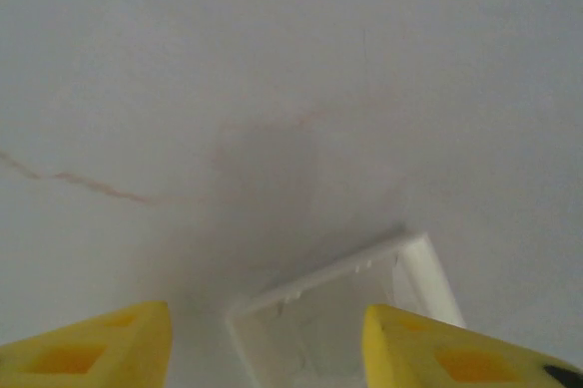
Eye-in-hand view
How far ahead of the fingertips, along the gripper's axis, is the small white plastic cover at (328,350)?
0.7 cm
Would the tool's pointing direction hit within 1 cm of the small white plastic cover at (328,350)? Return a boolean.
False
